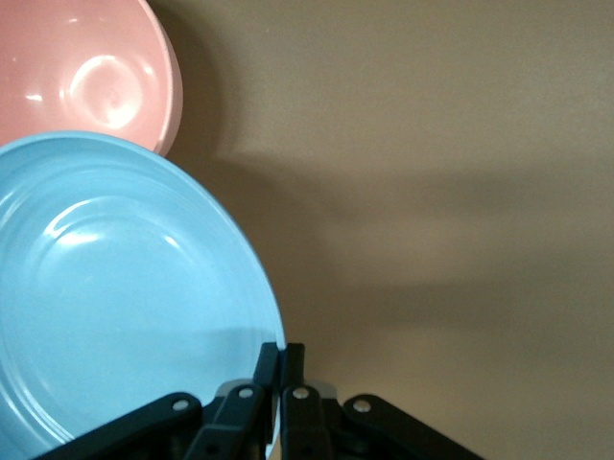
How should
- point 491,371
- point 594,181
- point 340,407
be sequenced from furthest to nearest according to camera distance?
point 491,371, point 594,181, point 340,407

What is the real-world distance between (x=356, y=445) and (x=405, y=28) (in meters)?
0.226

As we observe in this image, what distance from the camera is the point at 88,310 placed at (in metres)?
0.182

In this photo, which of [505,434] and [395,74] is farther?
[505,434]

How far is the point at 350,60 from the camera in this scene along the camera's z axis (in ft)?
0.760

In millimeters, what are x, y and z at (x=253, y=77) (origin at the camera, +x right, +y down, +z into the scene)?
(-36, -100, 239)

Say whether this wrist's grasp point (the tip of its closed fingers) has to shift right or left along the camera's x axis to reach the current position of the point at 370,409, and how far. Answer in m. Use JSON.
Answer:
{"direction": "right", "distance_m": 0.029}

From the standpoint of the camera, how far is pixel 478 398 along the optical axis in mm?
268

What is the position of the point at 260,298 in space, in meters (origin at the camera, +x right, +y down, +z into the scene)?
(-0.022, 0.030, 0.167)

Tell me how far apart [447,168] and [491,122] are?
0.038 meters

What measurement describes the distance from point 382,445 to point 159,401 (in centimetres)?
6.6

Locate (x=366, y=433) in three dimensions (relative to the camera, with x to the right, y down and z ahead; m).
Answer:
(0.016, 0.056, 0.102)

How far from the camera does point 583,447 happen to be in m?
0.269

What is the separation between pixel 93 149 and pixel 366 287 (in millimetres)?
181

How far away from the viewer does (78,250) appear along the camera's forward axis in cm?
17.7

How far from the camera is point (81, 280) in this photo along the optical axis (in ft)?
0.589

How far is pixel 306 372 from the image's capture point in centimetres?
27.5

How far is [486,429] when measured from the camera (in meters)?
0.273

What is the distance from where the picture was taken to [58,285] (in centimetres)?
18.1

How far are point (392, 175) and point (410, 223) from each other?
0.111 feet

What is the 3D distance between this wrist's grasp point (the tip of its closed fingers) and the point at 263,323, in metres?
0.021

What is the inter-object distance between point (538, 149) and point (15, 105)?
0.330m

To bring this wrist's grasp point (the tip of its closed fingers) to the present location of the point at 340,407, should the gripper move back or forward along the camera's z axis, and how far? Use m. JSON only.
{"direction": "back", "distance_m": 0.048}

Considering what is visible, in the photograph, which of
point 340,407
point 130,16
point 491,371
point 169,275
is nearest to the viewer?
point 340,407

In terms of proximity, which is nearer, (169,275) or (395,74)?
(169,275)

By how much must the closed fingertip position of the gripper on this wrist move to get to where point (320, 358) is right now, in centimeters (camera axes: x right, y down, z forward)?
(1.9, 3.4, 10.8)
